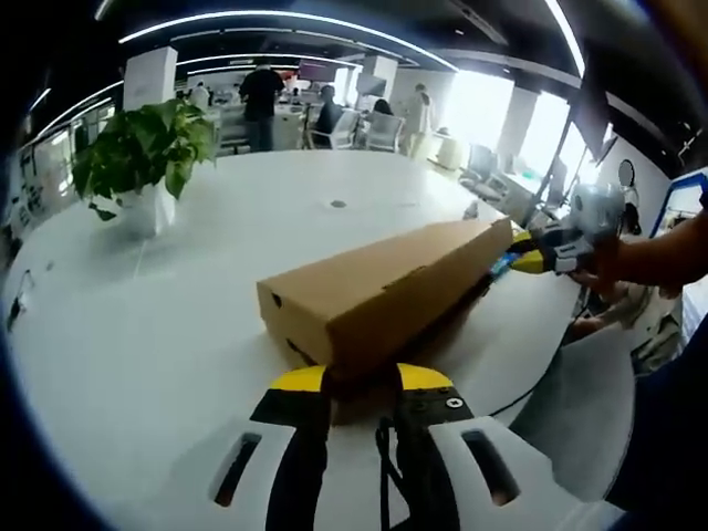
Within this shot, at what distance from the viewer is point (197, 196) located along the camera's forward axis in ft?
1.714

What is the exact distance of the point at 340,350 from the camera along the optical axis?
4.34 inches

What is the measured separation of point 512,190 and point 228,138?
348.0cm

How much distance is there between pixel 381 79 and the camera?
2.894 m

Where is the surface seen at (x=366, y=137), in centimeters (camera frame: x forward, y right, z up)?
(291.6, 5.7, 174.7)

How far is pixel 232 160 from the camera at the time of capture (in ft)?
2.556

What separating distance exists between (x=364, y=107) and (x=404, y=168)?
2.909 meters

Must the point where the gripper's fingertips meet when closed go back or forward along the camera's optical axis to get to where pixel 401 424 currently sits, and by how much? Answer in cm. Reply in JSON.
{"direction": "back", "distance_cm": 5.7}

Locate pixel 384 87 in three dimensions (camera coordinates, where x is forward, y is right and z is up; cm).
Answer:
(301.8, 35.6, 286.7)

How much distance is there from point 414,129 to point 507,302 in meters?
3.662

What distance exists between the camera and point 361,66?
4.762m

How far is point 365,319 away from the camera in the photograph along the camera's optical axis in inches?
4.66

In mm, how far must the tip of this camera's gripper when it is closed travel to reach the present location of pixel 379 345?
13

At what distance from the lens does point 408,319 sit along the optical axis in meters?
0.136

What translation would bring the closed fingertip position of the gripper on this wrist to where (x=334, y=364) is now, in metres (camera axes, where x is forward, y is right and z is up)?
(-0.016, -0.011, 0.000)

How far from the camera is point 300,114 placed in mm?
2557

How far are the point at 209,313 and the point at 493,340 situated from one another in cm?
45.0

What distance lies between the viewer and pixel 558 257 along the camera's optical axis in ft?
0.726

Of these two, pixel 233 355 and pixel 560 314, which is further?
pixel 560 314

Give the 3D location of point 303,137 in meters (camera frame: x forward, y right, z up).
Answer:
(2.672, -0.770, 1.644)

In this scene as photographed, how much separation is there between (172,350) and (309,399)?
0.281 metres

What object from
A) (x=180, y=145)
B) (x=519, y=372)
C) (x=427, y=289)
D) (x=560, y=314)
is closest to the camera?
(x=427, y=289)

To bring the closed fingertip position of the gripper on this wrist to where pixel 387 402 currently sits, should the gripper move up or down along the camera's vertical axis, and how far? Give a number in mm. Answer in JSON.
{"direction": "down", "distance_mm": 113}

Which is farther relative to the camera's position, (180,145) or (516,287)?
(516,287)

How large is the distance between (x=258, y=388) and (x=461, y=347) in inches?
11.32

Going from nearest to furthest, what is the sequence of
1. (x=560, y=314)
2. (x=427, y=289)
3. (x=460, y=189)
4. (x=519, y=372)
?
(x=427, y=289) < (x=519, y=372) < (x=560, y=314) < (x=460, y=189)

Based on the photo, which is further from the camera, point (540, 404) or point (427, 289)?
point (540, 404)
